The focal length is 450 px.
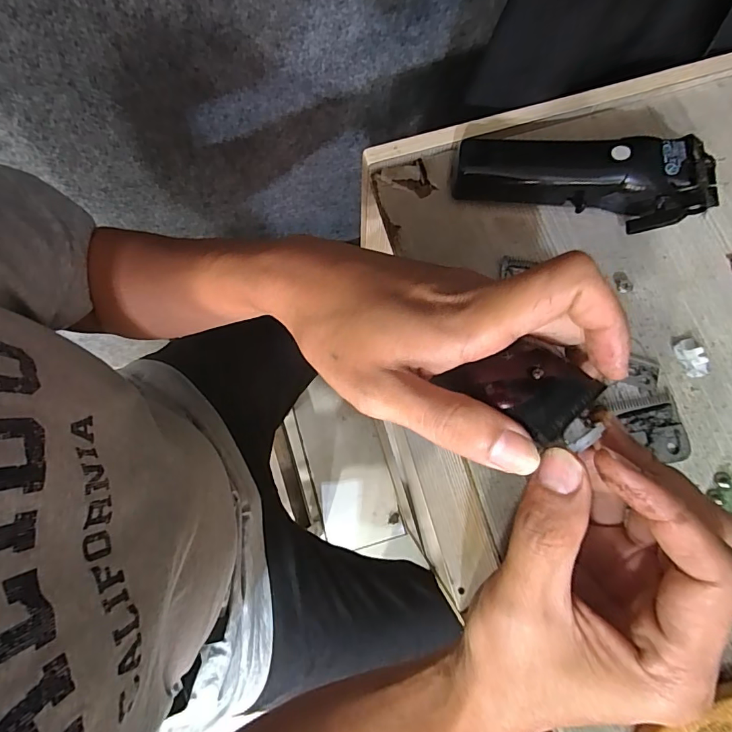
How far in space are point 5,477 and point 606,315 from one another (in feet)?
0.915

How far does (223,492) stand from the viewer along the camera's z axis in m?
0.451

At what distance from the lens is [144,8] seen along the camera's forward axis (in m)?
0.332

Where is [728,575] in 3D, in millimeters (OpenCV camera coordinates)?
(117, 67, 161)

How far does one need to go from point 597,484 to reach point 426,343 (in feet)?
0.377

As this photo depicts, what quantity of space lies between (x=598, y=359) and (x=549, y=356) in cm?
1.8

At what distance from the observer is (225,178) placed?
1.843ft

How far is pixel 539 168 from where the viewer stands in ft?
0.911

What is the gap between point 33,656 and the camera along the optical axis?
0.682 ft

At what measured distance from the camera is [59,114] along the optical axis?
397mm

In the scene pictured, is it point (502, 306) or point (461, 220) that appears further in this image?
point (461, 220)

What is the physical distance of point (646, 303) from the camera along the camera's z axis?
295mm

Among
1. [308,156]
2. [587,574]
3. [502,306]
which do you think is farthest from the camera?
[308,156]

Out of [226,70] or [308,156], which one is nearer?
[226,70]

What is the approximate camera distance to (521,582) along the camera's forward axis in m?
0.186

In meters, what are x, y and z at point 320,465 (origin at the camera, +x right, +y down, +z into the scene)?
(-0.118, 0.246, 1.142)

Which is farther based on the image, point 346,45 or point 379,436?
point 379,436

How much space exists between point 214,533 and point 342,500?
2.421 feet

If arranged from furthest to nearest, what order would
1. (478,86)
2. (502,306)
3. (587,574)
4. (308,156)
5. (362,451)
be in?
1. (362,451)
2. (308,156)
3. (478,86)
4. (587,574)
5. (502,306)

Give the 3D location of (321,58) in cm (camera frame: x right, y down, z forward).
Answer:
(-4.6, -32.0, 43.6)

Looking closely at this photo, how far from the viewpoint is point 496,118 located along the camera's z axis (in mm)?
307

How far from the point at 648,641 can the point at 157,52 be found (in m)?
0.515

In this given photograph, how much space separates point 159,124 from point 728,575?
55.4 centimetres
